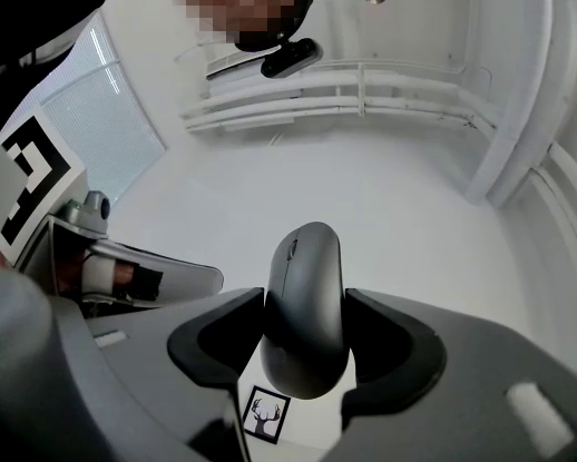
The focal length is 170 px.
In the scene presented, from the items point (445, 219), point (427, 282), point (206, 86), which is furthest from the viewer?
point (206, 86)

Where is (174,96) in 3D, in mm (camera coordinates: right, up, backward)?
(-1403, 1528, -1425)

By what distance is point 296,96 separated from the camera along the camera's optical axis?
125.3cm

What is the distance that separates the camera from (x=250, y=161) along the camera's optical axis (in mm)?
1492

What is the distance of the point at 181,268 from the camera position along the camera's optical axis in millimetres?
116

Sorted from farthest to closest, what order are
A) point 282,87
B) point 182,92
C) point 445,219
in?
point 182,92, point 282,87, point 445,219

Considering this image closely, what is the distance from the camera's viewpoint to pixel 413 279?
65.0cm

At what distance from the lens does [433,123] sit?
1.175m

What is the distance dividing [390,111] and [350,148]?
46.6 centimetres

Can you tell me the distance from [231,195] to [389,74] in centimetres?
162.5

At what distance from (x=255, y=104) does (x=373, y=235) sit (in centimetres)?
155.4

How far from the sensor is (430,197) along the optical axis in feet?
2.718

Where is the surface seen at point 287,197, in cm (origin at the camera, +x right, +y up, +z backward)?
(-0.5, 22.4, -111.7)

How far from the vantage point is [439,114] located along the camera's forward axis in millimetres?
844

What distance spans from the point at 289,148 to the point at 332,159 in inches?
18.59

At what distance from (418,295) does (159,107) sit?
2.697m

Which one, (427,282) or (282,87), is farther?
(282,87)

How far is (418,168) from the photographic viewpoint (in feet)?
3.173

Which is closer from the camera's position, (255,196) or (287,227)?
(287,227)

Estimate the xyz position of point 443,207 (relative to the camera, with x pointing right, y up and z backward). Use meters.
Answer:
(0.934, 0.115, -0.770)

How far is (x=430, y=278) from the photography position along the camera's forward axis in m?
0.626

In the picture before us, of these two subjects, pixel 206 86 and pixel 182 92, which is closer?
pixel 182 92

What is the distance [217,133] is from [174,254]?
192.9 centimetres
